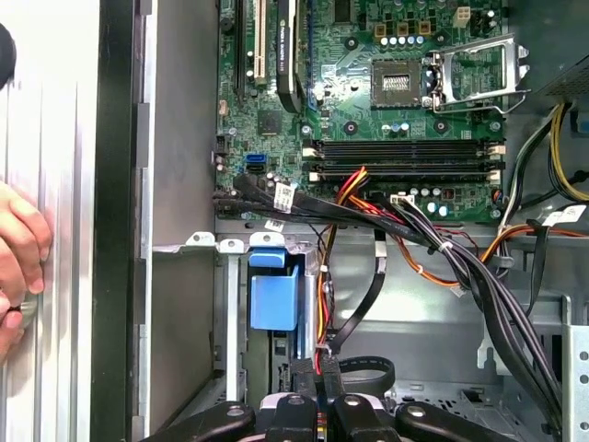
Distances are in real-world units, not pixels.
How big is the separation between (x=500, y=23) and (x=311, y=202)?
226 millimetres

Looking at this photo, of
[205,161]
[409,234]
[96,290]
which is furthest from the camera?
[205,161]

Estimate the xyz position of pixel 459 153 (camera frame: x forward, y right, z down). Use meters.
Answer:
(0.295, 0.136, -0.058)

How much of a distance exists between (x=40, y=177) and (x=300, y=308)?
1.095 feet

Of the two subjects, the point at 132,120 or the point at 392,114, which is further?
the point at 392,114

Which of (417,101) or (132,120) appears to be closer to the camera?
(132,120)

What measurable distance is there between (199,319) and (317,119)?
0.197m

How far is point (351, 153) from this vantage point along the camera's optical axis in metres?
0.306

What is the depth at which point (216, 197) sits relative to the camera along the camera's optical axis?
0.988 ft

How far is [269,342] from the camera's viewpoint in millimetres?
183

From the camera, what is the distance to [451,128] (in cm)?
30.3

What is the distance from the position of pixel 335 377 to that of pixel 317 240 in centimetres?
14.6

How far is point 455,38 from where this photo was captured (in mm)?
303

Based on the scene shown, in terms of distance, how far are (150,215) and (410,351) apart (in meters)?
0.253

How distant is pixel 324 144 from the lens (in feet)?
1.015

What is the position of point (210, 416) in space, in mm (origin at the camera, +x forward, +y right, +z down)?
(103, -23, 54)

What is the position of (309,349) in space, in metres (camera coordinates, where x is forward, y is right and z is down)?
(0.186, 0.009, 0.063)

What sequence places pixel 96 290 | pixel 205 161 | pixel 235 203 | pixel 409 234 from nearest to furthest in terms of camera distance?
pixel 96 290, pixel 409 234, pixel 235 203, pixel 205 161

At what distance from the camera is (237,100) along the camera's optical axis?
1.066 ft

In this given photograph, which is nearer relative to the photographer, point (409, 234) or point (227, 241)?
point (227, 241)

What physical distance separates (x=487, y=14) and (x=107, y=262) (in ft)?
1.092

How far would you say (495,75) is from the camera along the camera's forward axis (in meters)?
0.291

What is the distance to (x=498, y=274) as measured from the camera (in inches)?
10.52
